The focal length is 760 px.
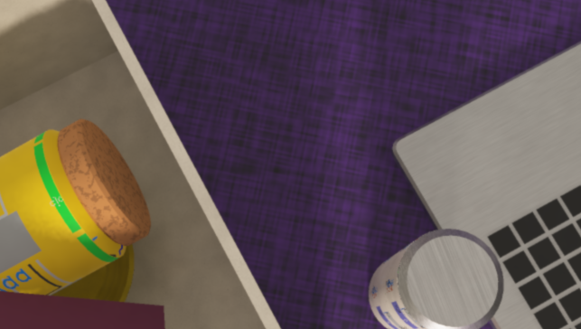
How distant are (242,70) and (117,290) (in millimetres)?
175

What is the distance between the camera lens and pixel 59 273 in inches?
15.66

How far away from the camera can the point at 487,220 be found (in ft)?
1.665

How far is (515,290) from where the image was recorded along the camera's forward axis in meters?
0.498

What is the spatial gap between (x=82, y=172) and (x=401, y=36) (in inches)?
10.43

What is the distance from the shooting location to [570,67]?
0.532 meters

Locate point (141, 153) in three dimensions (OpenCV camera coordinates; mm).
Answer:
(-103, -8, 523)

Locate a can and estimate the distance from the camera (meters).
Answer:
[438, 286], 0.376 meters

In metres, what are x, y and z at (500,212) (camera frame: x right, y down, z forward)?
(0.139, 0.032, 0.509)

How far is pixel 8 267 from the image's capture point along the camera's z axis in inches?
15.20

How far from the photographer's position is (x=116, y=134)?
526 millimetres

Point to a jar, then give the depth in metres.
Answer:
[16, 227], 0.382 metres

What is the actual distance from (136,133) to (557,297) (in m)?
0.301

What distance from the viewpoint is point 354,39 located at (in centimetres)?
54.7

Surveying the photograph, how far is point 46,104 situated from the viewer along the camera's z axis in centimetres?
53.0
